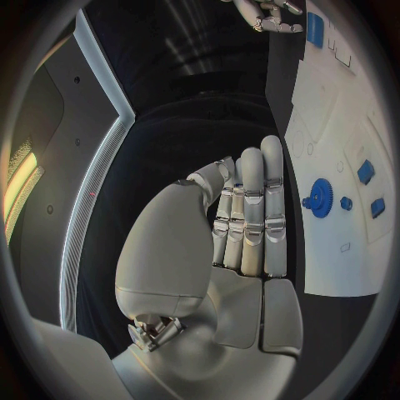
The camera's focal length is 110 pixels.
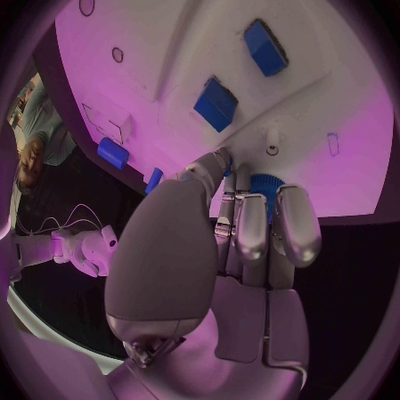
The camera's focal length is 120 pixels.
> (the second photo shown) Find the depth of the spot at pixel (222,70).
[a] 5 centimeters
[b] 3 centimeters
a
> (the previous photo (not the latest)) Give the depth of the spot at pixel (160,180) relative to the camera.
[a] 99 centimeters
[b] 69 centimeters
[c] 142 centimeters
b
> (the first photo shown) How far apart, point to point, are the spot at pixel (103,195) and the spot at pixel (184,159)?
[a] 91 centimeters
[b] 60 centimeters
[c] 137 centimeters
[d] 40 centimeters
a
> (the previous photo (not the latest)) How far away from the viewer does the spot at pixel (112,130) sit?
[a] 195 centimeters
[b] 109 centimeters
b
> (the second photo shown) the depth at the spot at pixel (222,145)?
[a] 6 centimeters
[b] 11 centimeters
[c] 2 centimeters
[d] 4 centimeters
b
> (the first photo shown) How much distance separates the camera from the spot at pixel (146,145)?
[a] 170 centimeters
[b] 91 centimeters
b
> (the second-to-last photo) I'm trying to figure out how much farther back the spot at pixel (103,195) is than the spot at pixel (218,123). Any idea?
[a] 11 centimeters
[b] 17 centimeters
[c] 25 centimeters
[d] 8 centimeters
b
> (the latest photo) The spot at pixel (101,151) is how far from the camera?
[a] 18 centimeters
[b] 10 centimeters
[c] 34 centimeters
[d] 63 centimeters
a
